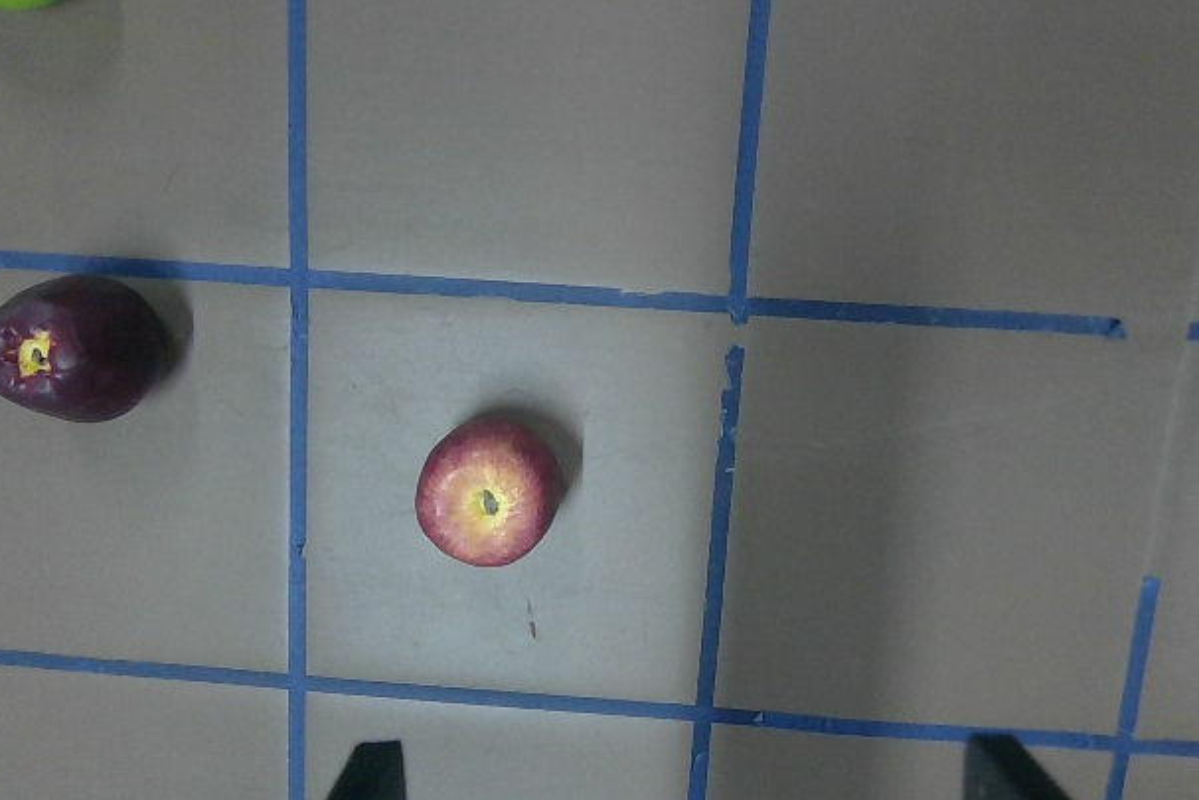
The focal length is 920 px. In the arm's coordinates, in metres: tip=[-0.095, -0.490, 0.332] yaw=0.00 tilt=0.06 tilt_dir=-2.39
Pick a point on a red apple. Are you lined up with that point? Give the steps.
Red apple: pixel (490, 482)
Where the gripper would land: (663, 434)
Offset right in the picture ≈ -0.087 m
Offset up in the picture ≈ -0.014 m
Picture right, in the arm's axes = (cos(yaw), sin(yaw)) = (cos(0.00), sin(0.00)) = (1.000, 0.000)
Picture up, in the arm's axes = (-sin(yaw), cos(yaw)) = (0.000, 1.000)
Move = offset right × picture right + offset up × picture up = -0.087 × (1.000, 0.000) + (-0.014) × (0.000, 1.000) = (-0.087, -0.014) m
New position = tip + move = (-0.095, -0.490) + (-0.087, -0.014) = (-0.182, -0.504) m
Length of the move = √((-0.087)² + (-0.014)²) = 0.088 m
Lined up (within 0.02 m)? 0.088 ≥ 0.02, so no
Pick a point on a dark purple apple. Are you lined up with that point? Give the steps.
Dark purple apple: pixel (74, 346)
Where the gripper would land: (663, 434)
Offset right in the picture ≈ -0.288 m
Offset up in the picture ≈ 0.058 m
Picture right, in the arm's axes = (cos(yaw), sin(yaw)) = (cos(0.00), sin(0.00)) = (1.000, 0.000)
Picture up, in the arm's axes = (-sin(yaw), cos(yaw)) = (0.000, 1.000)
Move = offset right × picture right + offset up × picture up = -0.288 × (1.000, 0.000) + 0.058 × (0.000, 1.000) = (-0.288, 0.058) m
New position = tip + move = (-0.095, -0.490) + (-0.288, 0.058) = (-0.383, -0.432) m
Length of the move = √((-0.288)² + 0.058²) = 0.294 m
Lined up (within 0.02 m)? 0.294 ≥ 0.02, so no
